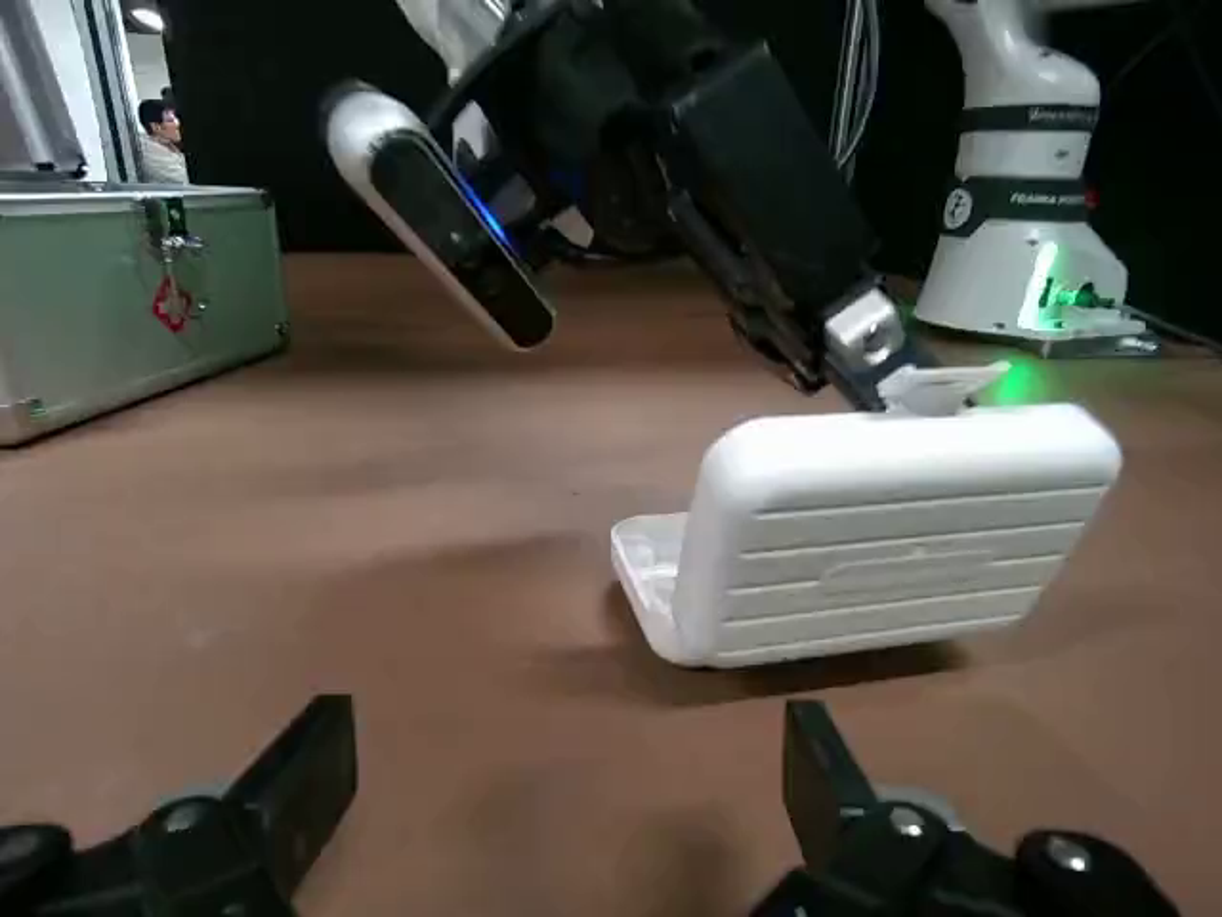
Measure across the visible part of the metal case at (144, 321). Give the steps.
True size ≈ 12.3 cm
Edges: (144, 186), (144, 398)
Size in the image = 398 - 186 = 212 px
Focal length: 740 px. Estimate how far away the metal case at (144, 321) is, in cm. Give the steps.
Depth = focal length * true size / size in the image = 740 * 12.3 / 212 = 42.9 cm
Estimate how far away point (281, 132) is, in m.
1.132
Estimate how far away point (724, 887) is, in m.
0.159
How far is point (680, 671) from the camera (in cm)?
22.9
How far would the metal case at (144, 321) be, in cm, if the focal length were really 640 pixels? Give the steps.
Depth = focal length * true size / size in the image = 640 * 12.3 / 212 = 37.1 cm
